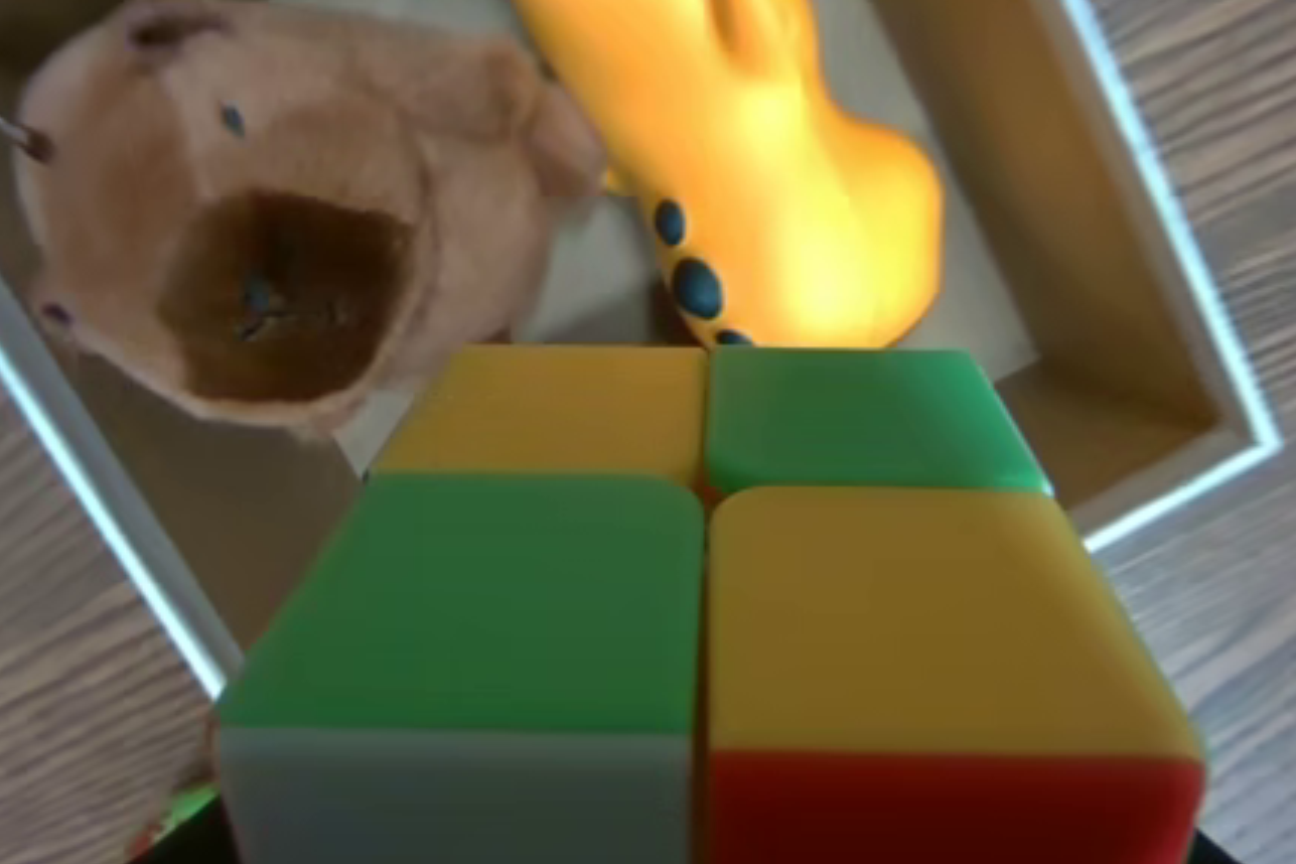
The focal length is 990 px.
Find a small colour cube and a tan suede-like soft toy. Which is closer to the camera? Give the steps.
Small colour cube: pixel (451, 717), depth ≈ 4.9 cm
Tan suede-like soft toy: pixel (303, 170), depth ≈ 15.4 cm
Depths: 4.9 < 15.4
Closer to the camera: small colour cube
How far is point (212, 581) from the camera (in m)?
0.179
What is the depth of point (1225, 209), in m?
0.269
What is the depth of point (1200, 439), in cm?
17.9
